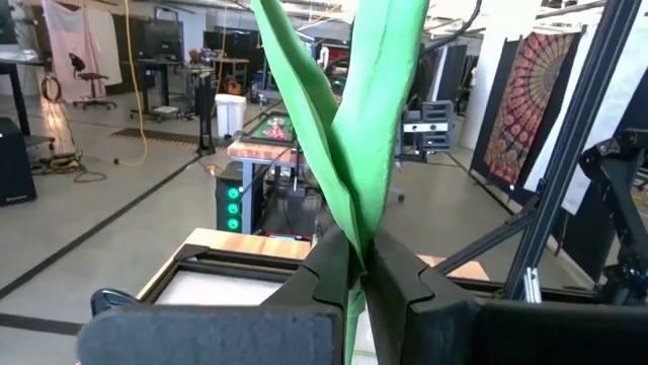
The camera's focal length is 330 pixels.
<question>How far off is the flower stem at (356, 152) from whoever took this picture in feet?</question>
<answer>I'd say 0.3 ft.</answer>
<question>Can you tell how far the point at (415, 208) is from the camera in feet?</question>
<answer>It's 10.9 ft away.</answer>
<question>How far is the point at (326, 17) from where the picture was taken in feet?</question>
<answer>It's 14.6 ft away.</answer>
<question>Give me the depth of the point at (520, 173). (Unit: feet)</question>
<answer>Its depth is about 10.5 ft.</answer>
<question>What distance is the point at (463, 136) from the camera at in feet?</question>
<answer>16.8 ft or so.</answer>
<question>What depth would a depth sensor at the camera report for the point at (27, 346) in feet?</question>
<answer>Estimated at 4.8 ft.</answer>
